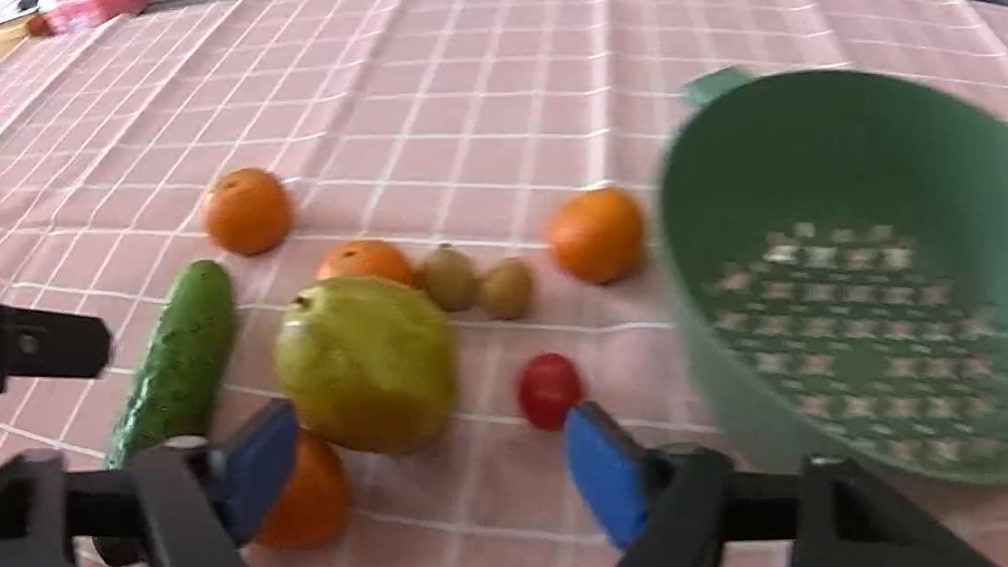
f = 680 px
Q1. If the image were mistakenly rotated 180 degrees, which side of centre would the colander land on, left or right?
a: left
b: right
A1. a

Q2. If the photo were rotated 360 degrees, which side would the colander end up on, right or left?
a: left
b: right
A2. b

